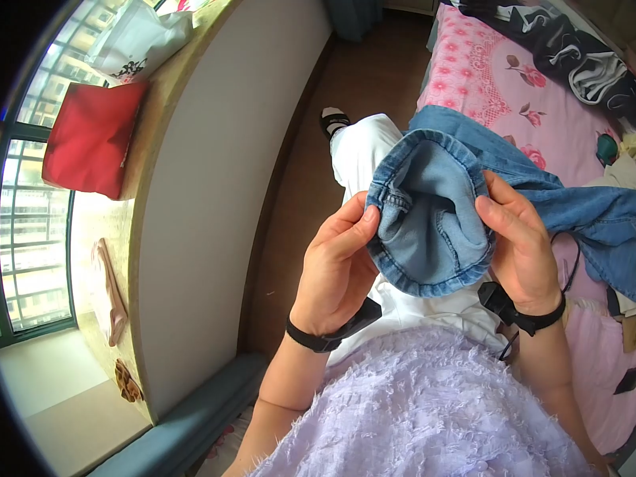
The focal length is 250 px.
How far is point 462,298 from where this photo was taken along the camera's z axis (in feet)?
1.013

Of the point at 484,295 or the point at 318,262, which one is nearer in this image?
the point at 318,262

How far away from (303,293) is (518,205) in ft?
0.702

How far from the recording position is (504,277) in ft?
0.625

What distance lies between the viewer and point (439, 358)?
24.0 cm

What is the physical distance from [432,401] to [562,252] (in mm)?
477

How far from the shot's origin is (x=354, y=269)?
24.2cm

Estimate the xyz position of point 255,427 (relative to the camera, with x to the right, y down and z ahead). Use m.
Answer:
(-0.094, 0.244, 0.245)

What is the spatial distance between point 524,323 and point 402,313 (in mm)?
206

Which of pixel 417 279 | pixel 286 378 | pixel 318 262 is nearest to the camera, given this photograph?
pixel 318 262

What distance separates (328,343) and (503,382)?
19.8 cm

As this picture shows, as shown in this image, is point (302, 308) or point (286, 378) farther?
point (286, 378)

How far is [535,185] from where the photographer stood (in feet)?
1.095

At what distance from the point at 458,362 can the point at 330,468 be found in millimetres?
192

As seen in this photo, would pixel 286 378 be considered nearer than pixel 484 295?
No

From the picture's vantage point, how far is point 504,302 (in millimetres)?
211

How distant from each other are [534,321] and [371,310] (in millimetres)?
189

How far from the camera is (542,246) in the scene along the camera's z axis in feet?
0.438

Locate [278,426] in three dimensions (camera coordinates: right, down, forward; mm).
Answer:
(-62, 238, 246)

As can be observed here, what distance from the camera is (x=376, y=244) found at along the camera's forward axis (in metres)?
0.233

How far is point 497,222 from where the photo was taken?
15.5 centimetres

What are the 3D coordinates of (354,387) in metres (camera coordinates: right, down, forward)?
(0.034, 0.162, 0.230)

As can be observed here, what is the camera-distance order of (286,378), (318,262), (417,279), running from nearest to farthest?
(318,262) < (417,279) < (286,378)
